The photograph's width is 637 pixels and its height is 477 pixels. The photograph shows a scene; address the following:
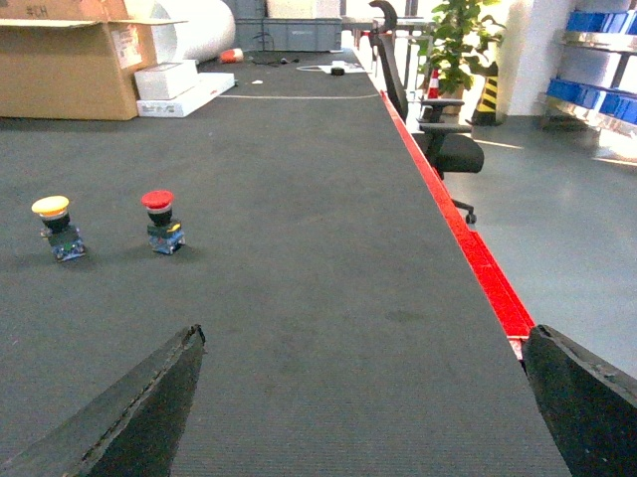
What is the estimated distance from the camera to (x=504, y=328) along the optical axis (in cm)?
42.3

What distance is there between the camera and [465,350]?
0.392m

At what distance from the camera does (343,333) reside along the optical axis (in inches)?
16.18

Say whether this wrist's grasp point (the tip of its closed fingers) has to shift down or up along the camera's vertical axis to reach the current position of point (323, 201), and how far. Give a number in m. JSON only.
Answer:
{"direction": "up", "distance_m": 0.103}

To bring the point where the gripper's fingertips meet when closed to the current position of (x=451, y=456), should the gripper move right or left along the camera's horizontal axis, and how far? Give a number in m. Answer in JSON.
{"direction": "right", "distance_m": 0.086}

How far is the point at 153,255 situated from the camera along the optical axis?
53.2cm

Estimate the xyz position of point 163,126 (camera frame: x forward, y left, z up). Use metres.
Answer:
(1.098, 0.444, 0.333)

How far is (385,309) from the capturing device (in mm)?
444

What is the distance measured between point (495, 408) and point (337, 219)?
1.223ft

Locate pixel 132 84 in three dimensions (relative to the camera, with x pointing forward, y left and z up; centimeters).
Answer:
(114.7, 55.4, 46.9)

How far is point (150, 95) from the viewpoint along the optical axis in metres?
1.162

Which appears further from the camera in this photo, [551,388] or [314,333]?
[314,333]

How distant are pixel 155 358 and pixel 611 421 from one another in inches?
3.56

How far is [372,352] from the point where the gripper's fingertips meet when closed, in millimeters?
301

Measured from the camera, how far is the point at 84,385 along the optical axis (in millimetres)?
353

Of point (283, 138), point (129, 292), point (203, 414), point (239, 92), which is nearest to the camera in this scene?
point (203, 414)

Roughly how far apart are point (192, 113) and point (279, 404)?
1103 millimetres

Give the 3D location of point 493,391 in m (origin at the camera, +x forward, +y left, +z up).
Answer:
(0.351, -0.148, -0.127)

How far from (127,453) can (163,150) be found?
958 millimetres

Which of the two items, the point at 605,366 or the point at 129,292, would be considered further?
the point at 129,292

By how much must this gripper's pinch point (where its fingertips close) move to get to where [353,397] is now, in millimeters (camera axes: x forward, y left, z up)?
(243, -16, -107)

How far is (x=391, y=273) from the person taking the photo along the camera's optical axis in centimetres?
50.6

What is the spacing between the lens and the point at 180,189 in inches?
29.01

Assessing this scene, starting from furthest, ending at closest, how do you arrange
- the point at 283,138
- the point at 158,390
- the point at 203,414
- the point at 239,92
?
the point at 239,92 → the point at 283,138 → the point at 203,414 → the point at 158,390

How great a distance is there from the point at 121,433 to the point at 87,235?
60.1 centimetres

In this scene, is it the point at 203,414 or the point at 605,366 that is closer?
the point at 605,366

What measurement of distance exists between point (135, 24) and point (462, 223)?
1.006m
